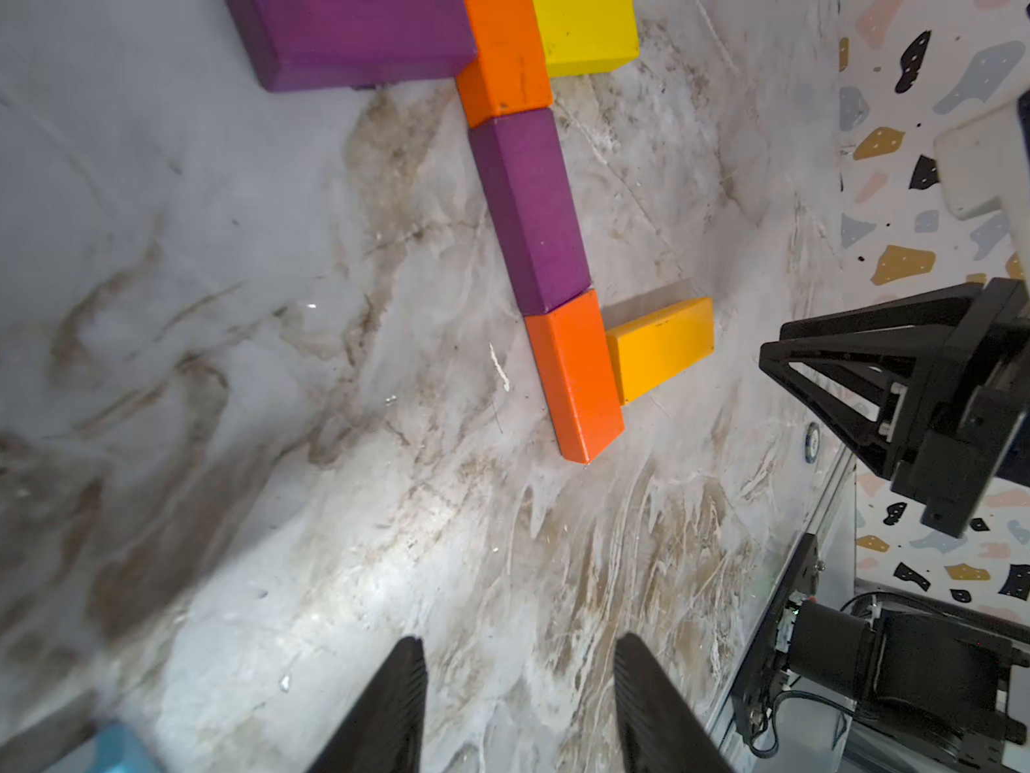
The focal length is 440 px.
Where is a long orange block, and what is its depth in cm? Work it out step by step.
Position in the image: (566, 333)
Edge pixels: (560, 306), (597, 454)
Size in the image = √((597 − 560)² + (454 − 306)²) = 153 px
True size ≈ 5.9 cm
Depth = focal length × true size ÷ size in the image = 440 × 5.9 ÷ 153 = 17.0 cm
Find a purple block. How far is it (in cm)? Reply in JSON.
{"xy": [514, 142], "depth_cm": 14.1}
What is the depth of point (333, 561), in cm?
12.6
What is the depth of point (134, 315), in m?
0.093
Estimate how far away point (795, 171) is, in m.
0.358
